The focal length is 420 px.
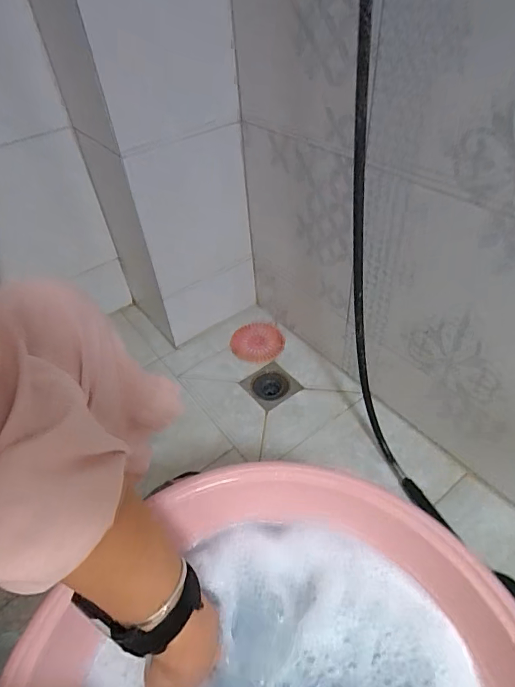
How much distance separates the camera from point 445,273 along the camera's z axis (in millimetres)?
606

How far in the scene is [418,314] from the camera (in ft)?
2.230

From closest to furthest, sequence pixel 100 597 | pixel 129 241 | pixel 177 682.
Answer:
pixel 100 597, pixel 177 682, pixel 129 241

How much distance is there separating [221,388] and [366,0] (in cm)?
70.0

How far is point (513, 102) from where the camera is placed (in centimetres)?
41.9

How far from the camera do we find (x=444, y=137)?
1.655 feet

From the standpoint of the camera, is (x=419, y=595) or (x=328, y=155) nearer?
(x=419, y=595)

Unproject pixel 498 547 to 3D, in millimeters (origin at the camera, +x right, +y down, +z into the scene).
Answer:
(380, 321, 661)

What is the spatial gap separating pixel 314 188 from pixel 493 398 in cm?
46.1

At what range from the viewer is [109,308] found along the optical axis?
1169 mm

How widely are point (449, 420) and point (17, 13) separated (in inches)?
42.47

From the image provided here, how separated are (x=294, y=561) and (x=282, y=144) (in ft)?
2.261

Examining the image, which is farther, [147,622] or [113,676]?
[113,676]

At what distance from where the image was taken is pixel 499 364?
60.2 centimetres

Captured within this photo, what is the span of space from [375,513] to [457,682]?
16.6cm

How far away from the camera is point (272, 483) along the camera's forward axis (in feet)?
1.615

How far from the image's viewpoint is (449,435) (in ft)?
2.453

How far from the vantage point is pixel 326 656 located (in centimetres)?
42.8

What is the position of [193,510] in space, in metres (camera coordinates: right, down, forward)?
(-0.075, 0.195, 0.487)

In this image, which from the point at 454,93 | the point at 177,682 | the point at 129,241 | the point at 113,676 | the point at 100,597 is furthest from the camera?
the point at 129,241

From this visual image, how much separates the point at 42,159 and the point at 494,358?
3.140ft

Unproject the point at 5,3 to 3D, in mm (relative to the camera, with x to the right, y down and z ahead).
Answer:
(-458, -618, 762)
